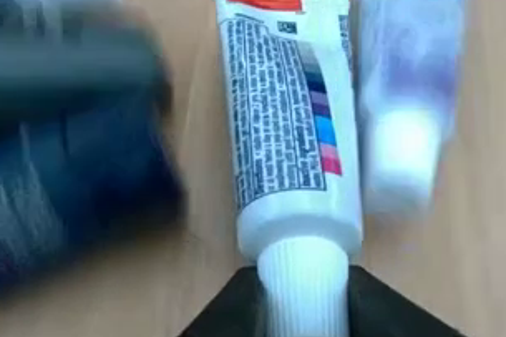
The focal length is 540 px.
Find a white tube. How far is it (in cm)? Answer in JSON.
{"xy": [281, 19], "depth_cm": 12.6}
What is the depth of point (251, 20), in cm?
12.4
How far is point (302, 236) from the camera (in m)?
0.097
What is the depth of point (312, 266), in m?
0.094
